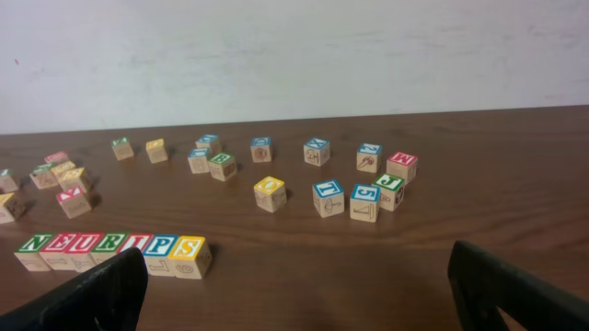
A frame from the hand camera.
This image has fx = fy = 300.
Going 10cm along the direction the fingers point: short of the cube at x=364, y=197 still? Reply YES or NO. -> YES.
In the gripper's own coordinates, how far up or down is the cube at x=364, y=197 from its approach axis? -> 10.3cm down.
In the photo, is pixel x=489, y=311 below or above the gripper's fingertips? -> Below.
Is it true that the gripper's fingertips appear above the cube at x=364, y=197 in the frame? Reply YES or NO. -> NO.
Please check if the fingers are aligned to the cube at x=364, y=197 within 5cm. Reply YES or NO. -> NO.
